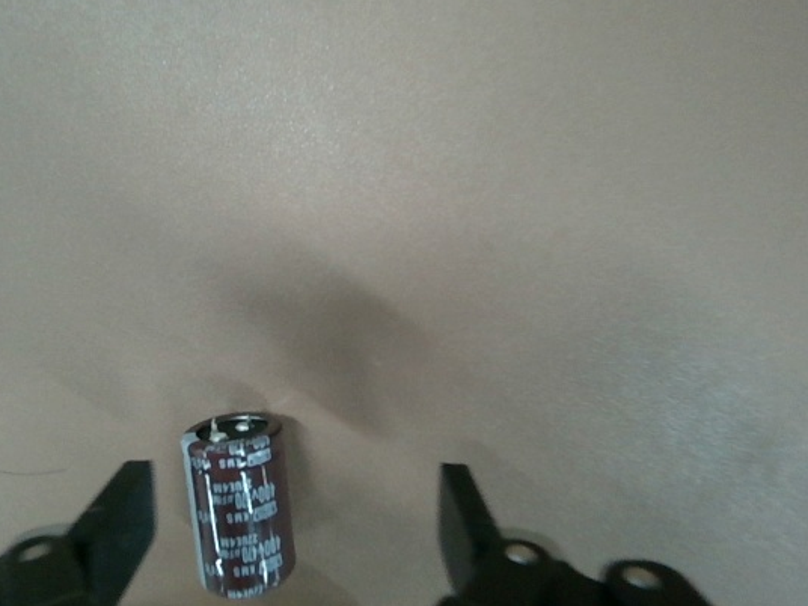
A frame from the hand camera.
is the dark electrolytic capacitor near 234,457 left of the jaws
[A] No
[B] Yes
B
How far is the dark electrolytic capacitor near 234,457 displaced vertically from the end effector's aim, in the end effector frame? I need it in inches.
0.5 in up
